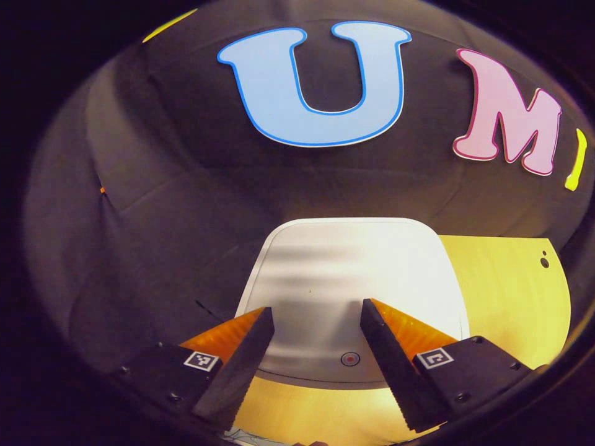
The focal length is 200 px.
Q: Is it the surface at (354, 309) or the surface at (411, 208) that's farther from the camera?
A: the surface at (411, 208)
Q: Is it the surface at (284, 186) or the surface at (347, 297) that's farther from the camera?
A: the surface at (284, 186)
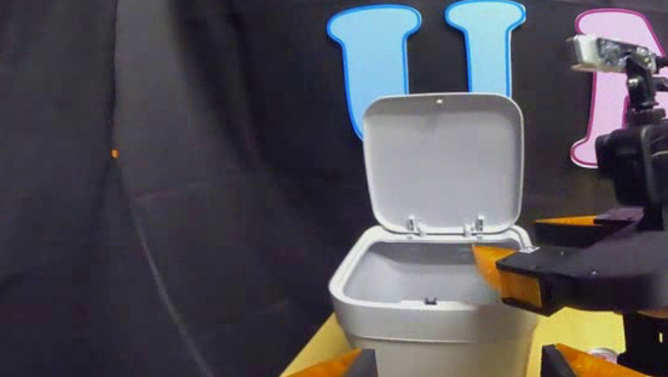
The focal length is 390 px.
Q: Is it the surface at (252, 370) or the surface at (154, 72) that's farther from the camera?
A: the surface at (252, 370)
Q: Is it the surface at (184, 303) or the surface at (428, 7) that's farther from the camera?
A: the surface at (184, 303)
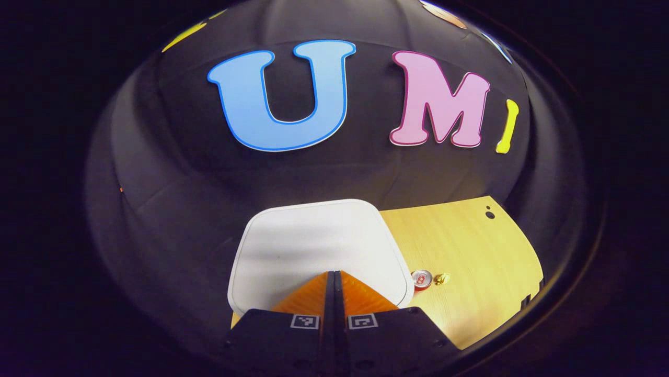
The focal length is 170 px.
Q: Is it the surface at (439, 108) or the surface at (346, 197) that's farther from the camera?
A: the surface at (346, 197)
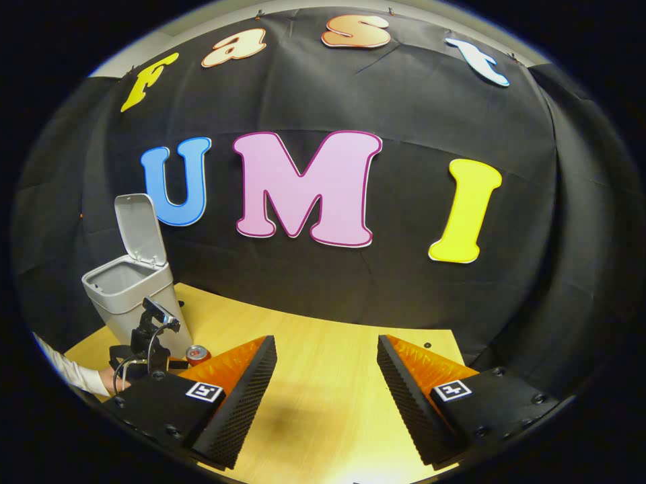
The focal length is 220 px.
Q: Is it the surface at (428, 185) or the surface at (313, 355) that's farther from the camera?
A: the surface at (313, 355)
